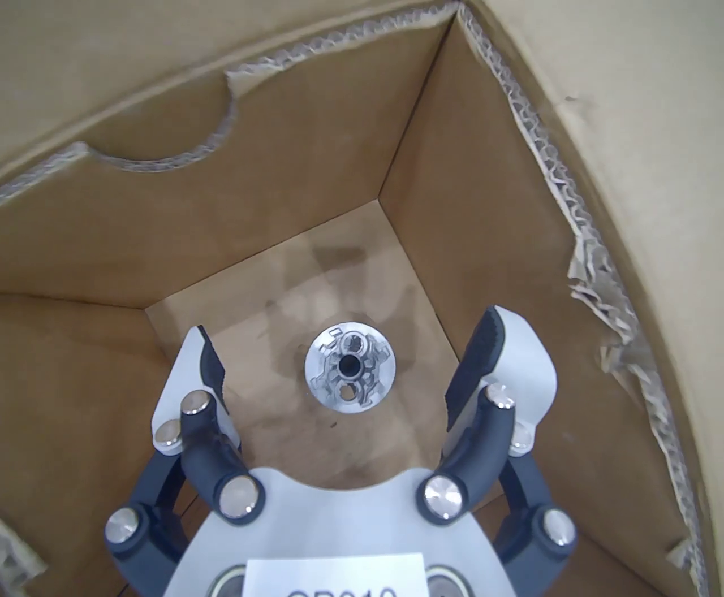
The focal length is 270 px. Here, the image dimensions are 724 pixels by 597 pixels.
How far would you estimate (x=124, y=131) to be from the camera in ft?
0.276

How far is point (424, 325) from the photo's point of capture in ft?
0.797

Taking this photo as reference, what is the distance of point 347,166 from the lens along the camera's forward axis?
168 mm

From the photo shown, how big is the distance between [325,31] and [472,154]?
7.7 centimetres

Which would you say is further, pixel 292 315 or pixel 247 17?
pixel 292 315

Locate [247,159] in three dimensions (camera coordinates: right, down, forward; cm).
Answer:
(-5.0, -6.1, 12.1)

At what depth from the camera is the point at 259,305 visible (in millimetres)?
228

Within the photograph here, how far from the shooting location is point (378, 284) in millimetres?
241

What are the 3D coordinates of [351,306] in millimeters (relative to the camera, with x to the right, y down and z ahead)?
(-6, 10, 236)

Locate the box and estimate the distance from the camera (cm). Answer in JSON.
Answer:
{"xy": [317, 169], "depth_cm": 15.6}

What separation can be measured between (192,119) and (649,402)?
19.7cm

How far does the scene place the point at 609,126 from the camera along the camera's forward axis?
0.094 meters

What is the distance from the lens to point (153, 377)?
191 mm

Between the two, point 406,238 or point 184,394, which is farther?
point 406,238

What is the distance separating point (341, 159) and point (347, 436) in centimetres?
20.9

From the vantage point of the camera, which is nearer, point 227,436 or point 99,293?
point 227,436

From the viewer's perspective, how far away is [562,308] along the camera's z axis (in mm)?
117

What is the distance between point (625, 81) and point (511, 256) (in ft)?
0.268
